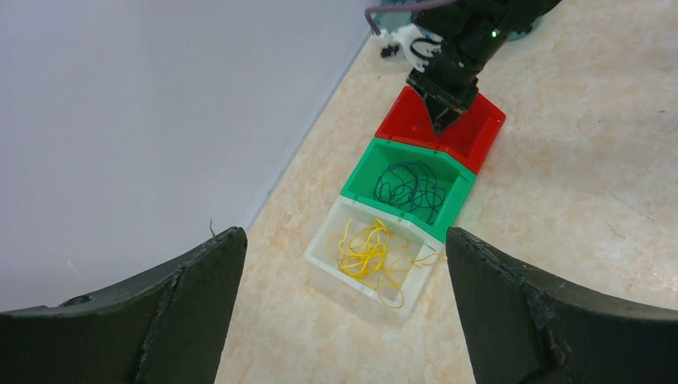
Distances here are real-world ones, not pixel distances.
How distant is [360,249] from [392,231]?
7.1 centimetres

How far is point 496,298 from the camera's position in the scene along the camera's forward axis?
0.327 ft

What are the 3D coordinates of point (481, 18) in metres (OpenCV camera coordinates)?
(0.155, -0.196, 0.387)

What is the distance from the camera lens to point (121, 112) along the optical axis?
55.8cm

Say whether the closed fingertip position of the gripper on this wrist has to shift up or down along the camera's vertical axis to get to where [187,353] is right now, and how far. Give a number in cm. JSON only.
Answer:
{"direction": "down", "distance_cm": 2.6}

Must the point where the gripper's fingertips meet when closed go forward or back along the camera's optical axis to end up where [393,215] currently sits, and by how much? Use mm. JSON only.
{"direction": "forward", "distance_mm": 365}

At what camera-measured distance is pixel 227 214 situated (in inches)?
29.69

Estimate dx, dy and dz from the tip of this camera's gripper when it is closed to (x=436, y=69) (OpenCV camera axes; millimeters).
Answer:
(126, -187, 322)

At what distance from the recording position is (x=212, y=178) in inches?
27.85

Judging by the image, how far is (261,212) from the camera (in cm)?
77.0

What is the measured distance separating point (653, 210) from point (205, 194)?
729 mm

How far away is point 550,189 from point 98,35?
709mm

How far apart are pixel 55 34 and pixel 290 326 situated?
560 millimetres

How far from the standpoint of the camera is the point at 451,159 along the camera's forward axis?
1.723 ft

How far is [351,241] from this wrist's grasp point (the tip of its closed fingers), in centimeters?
46.2

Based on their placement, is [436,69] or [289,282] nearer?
[436,69]

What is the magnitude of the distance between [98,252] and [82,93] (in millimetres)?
262

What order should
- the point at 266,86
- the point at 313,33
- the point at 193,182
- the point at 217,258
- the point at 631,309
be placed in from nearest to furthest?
the point at 631,309
the point at 217,258
the point at 193,182
the point at 266,86
the point at 313,33

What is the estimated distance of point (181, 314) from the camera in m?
0.092

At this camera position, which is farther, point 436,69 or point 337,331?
point 337,331

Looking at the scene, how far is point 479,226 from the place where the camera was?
527 millimetres

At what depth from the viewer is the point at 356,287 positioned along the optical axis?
0.487 meters

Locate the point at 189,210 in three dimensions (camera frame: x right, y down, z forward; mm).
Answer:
(-310, 37, 687)

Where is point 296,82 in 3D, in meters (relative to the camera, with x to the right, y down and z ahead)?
(-0.113, -0.256, 0.808)

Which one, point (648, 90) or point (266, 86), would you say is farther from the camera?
point (266, 86)

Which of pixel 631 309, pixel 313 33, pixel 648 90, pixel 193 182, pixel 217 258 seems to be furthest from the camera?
pixel 313 33

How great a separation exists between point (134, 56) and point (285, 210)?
383 millimetres
